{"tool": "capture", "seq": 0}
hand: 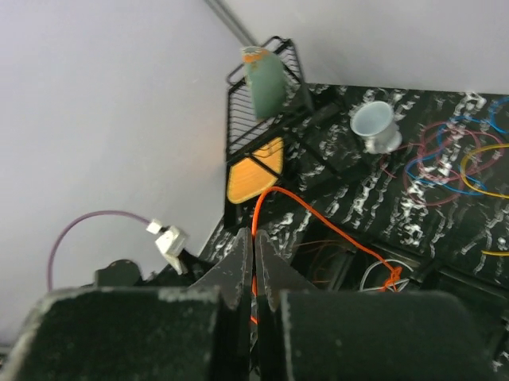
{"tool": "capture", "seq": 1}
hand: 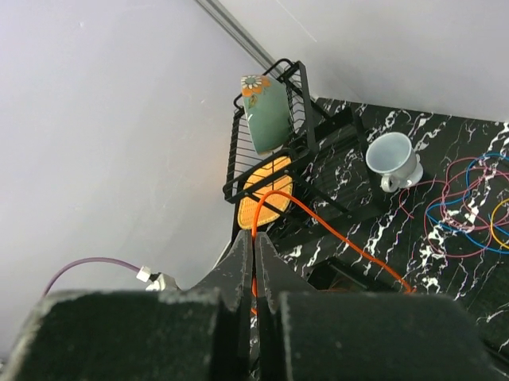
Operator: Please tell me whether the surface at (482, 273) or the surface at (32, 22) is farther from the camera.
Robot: the surface at (32, 22)
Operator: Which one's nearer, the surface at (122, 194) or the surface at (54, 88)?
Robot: the surface at (54, 88)
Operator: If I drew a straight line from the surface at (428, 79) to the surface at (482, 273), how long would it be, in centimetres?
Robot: 34.5 cm
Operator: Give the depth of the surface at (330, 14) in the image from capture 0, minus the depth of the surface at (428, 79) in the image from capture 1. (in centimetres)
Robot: 9.2 cm
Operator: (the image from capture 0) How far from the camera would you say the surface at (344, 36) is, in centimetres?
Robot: 69.0 cm
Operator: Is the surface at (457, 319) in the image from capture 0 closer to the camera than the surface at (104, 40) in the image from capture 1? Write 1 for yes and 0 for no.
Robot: 1
